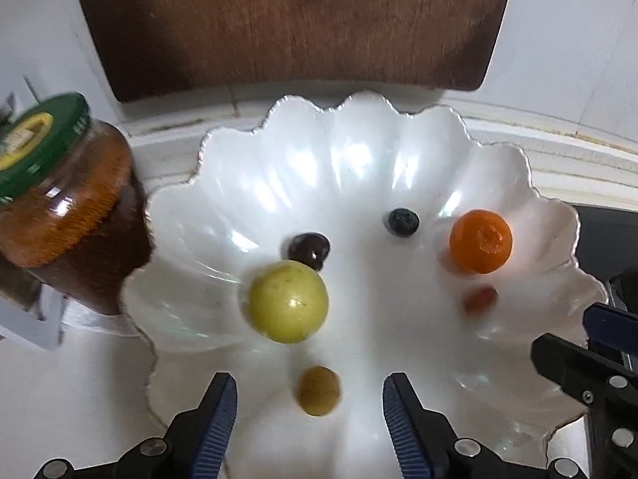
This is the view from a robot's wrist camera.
Prompt: Someone behind the camera has a finger on the yellow-green fruit at (289, 301). Should I tell them to slide it right or left to reach the small amber fruit at (479, 237)?
Response: Right

Prompt: If x runs from the photo's left edge rightward, is the yellow-green fruit at (289, 301)'s x minus the small amber fruit at (479, 237)'s x negative?
Response: Yes

